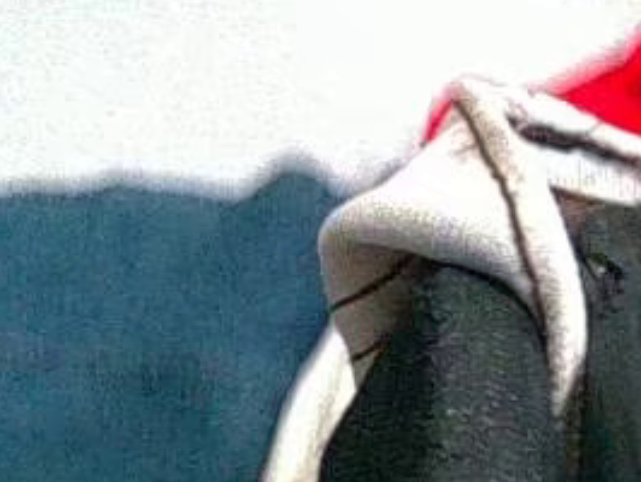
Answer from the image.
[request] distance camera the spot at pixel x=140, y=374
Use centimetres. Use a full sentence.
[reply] In camera coordinates, the spot at pixel x=140, y=374 has a depth of 33.3 centimetres.
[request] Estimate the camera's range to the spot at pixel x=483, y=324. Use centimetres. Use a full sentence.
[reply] Relative to the camera, the spot at pixel x=483, y=324 sits at a depth of 6.9 centimetres.
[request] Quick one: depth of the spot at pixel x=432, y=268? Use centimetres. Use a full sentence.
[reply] By my estimate, the spot at pixel x=432, y=268 is 7.9 centimetres from the camera.
